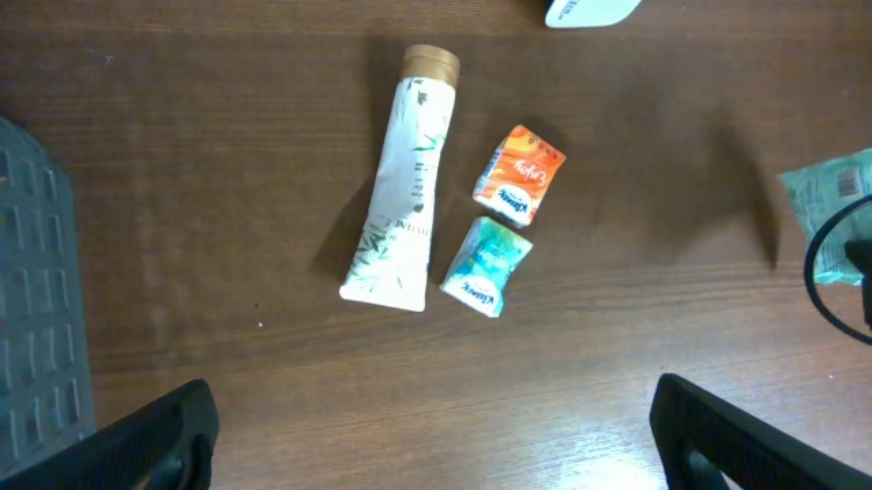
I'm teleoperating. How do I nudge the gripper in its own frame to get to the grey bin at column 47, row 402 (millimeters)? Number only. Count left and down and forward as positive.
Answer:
(234, 128, 123)
